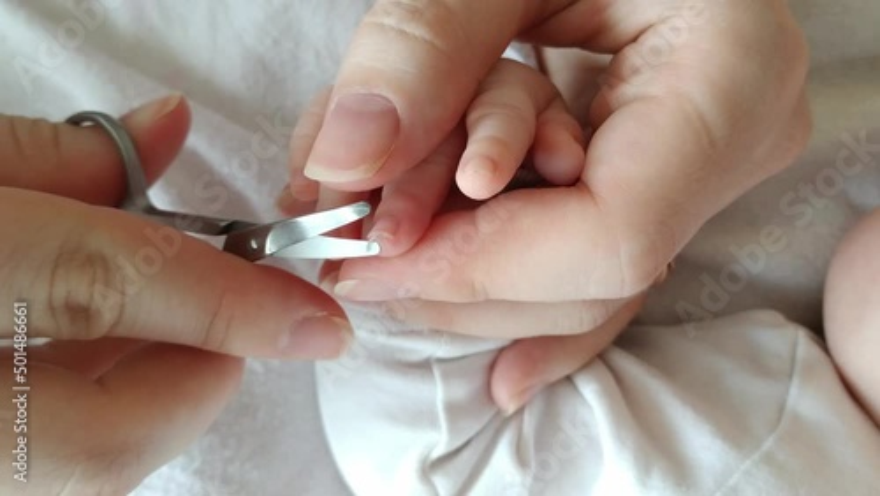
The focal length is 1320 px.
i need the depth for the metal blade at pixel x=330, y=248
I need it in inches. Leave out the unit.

9.1

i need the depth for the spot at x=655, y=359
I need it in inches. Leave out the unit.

12.0

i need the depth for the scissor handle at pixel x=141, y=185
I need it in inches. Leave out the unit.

10.0

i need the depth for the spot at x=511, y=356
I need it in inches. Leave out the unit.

11.3

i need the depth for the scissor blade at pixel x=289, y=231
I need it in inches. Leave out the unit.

9.1

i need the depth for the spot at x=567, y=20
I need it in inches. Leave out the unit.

10.6

